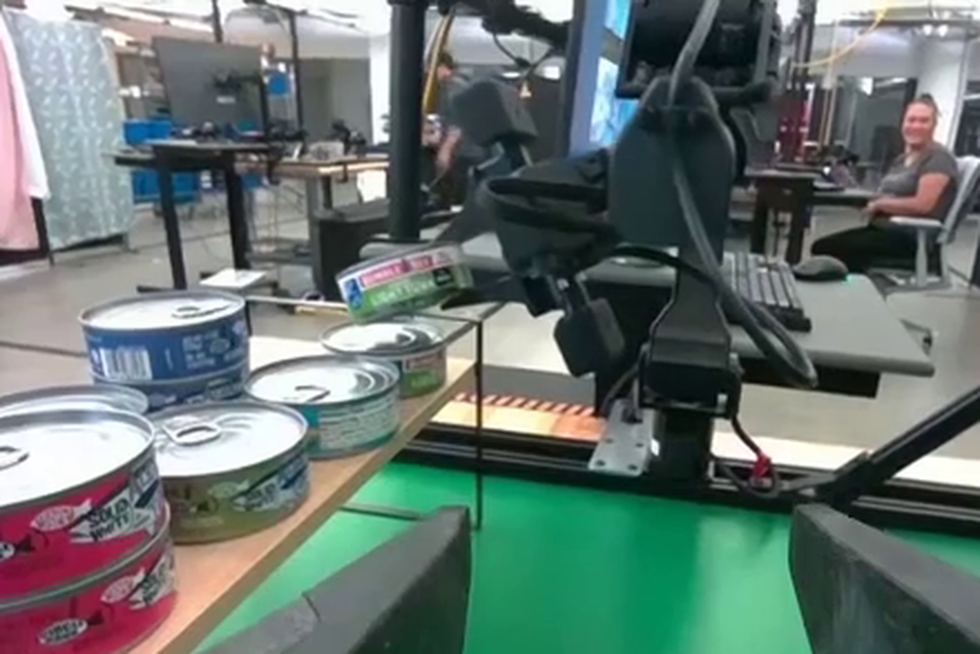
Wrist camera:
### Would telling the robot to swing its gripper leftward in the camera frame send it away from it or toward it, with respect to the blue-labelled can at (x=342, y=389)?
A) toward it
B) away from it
A)

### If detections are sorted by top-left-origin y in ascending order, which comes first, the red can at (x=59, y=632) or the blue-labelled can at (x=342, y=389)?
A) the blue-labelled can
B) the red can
A)

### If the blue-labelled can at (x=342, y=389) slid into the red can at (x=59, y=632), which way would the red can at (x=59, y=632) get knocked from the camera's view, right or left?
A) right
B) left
B)

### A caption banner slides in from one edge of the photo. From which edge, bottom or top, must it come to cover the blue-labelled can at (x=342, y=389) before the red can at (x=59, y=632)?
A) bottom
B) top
B)

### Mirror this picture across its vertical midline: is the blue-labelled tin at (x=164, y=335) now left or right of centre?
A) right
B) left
A)

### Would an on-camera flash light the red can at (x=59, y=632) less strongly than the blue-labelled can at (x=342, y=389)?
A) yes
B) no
B)

